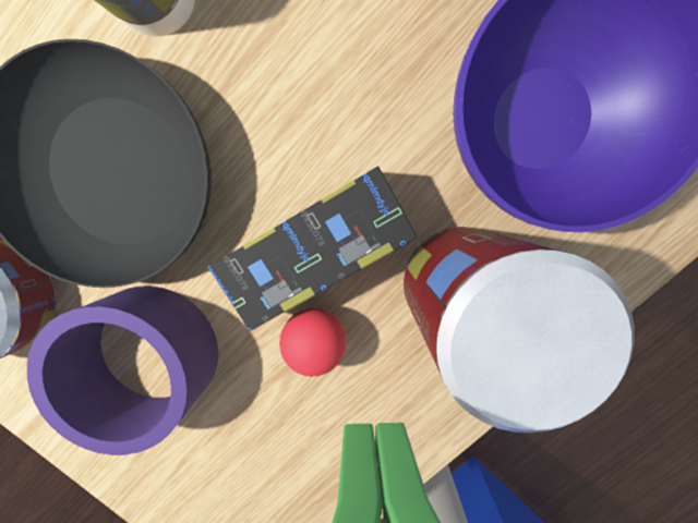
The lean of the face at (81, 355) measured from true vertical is 0 deg.
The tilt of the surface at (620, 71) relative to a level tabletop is 40 deg.
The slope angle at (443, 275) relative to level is 90 deg.
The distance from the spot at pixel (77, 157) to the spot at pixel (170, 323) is 0.125 m.
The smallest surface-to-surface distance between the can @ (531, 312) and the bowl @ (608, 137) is 0.010 m.
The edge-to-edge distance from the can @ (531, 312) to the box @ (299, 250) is 0.012 m.
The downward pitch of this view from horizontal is 79 deg.
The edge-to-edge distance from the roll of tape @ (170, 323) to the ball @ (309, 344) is 0.051 m.
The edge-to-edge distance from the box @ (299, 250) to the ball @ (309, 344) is 0.009 m.
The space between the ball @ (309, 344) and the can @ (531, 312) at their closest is 0.044 m.
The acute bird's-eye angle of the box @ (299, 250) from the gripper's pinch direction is 30 deg.
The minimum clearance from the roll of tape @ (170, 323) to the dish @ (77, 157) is 0.007 m.
